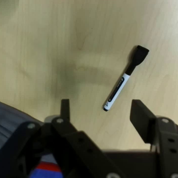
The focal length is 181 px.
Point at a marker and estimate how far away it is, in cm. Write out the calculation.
Location: (121, 83)
Endpoints: (108, 110), (144, 47)
Size in pixels = sqrt((144 - 108)^2 + (110 - 47)^2) = 73 px
Physical size: about 12.4 cm
Distance from the camera = focal length * physical size / size in pixels = 181 * 12.4 / 73 = 30.7 cm
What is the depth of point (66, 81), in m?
0.345
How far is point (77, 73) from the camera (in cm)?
33.4
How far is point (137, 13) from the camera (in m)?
0.278
